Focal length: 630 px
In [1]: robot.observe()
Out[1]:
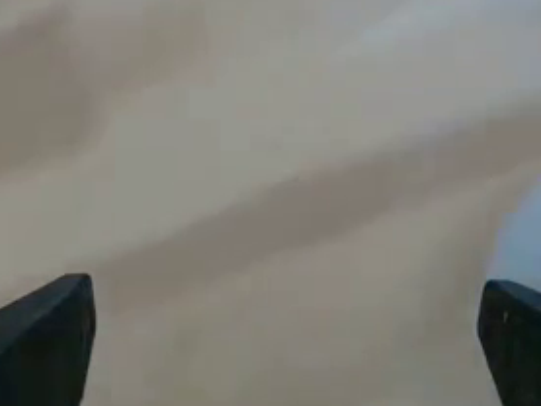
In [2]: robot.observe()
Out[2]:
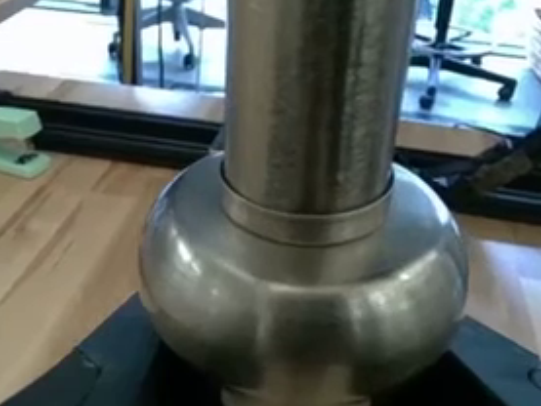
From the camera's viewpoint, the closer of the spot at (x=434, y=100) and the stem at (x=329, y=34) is the stem at (x=329, y=34).
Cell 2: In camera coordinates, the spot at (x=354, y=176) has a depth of 3 inches.
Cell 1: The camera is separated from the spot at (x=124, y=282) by 6 inches.
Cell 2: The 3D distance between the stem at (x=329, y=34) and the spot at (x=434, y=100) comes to 113 inches.
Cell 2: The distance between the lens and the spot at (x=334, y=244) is 3 inches.
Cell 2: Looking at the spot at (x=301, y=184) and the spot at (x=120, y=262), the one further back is the spot at (x=120, y=262).
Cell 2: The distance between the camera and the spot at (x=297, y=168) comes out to 3 inches.
